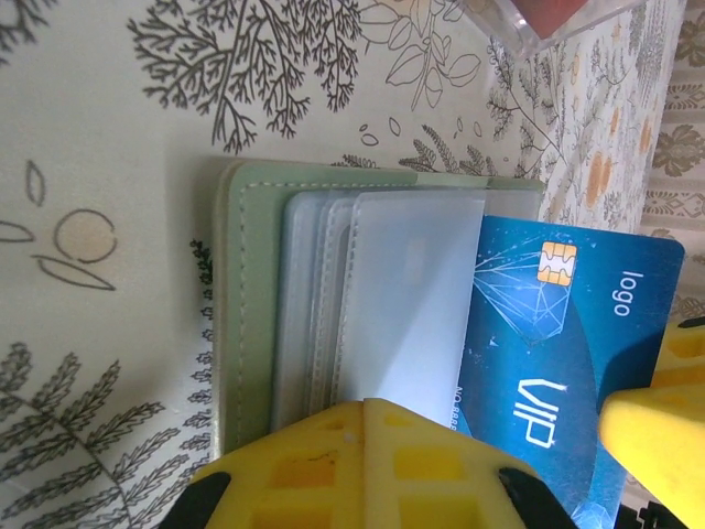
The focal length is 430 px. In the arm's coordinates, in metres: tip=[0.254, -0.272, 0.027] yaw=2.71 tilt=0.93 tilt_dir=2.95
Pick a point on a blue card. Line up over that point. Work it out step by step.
Blue card: at (551, 343)
Going straight down, the gripper lands at: (320, 402)
Error right in the picture ≈ 0.054 m
Error up in the picture ≈ 0.005 m
Picture right, in the arm's axes = (cos(yaw), sin(yaw)) = (cos(2.71), sin(2.71)) = (-0.908, 0.418)
Picture up, in the arm's axes = (-sin(yaw), cos(yaw)) = (-0.418, -0.908)
Move = error right × picture right + error up × picture up = 0.054 × (-0.908, 0.418) + 0.005 × (-0.418, -0.908) = (-0.051, 0.018) m
Goal = tip + move = (0.254, -0.272) + (-0.051, 0.018) = (0.203, -0.254) m
Distance to move = √((-0.051)² + 0.018²) = 0.054 m
Lined up already (within 0.02 m)? 0.054 ≥ 0.02, so no
